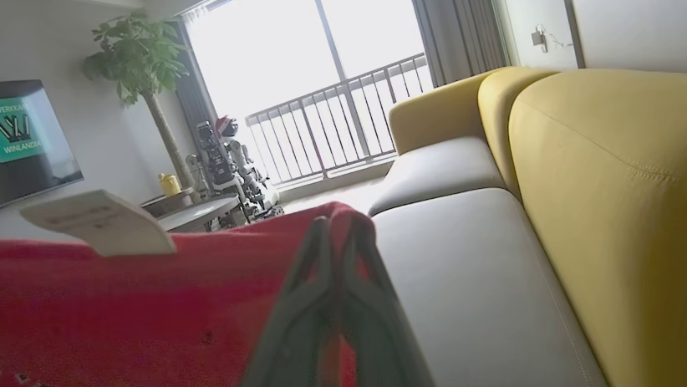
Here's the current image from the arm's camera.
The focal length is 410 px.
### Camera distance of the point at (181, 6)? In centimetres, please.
Close to 323cm.

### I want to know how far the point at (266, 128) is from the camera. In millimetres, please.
Somewhere near 3547mm.

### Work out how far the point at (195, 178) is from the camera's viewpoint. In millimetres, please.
Somewhere near 3094mm.

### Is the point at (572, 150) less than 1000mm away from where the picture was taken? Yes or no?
yes

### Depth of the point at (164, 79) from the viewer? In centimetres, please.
Approximately 284cm.

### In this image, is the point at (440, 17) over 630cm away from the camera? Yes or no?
no

